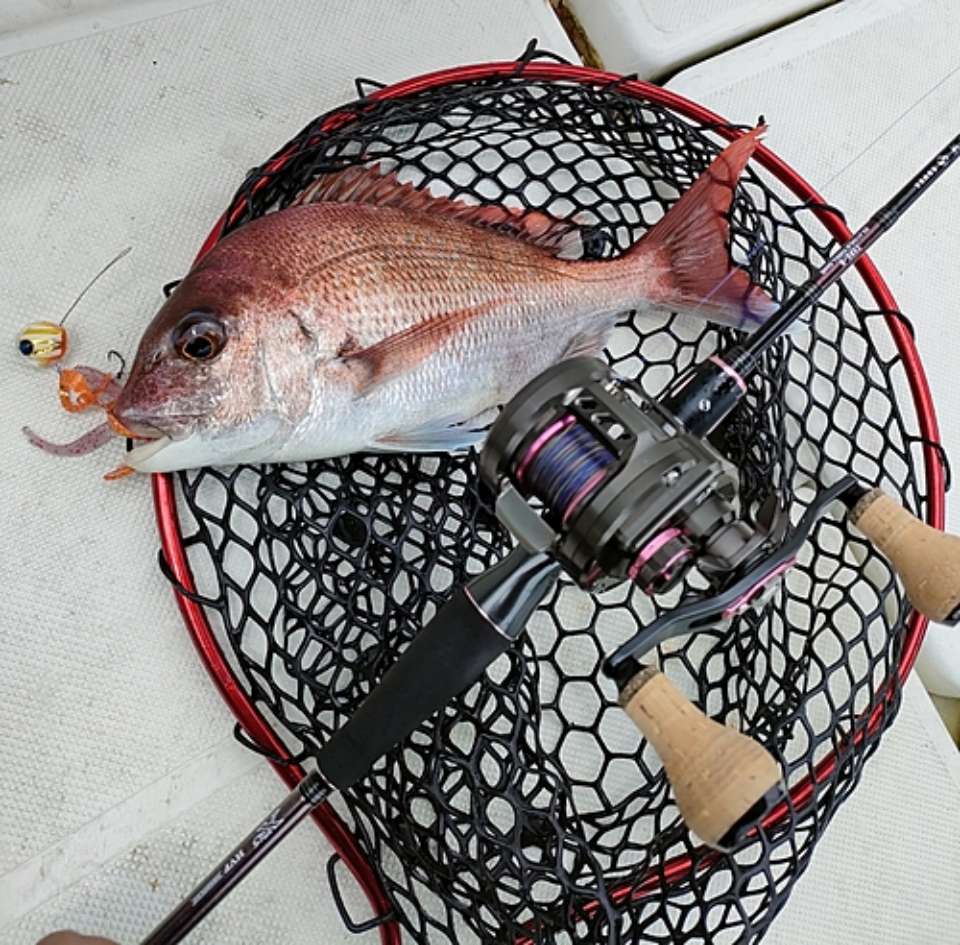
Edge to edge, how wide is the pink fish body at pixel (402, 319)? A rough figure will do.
About 11 cm
